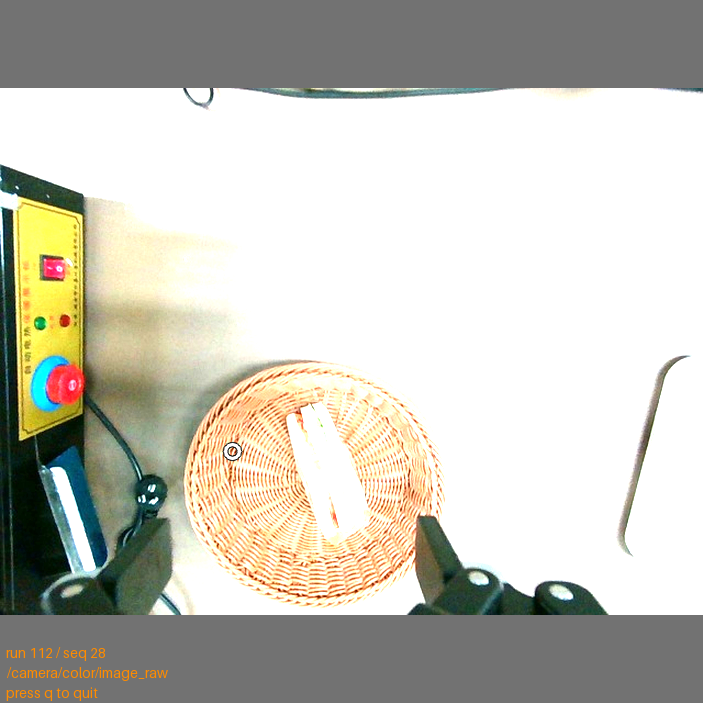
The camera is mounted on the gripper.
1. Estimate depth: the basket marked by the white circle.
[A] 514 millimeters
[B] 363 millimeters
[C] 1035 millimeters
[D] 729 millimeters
A
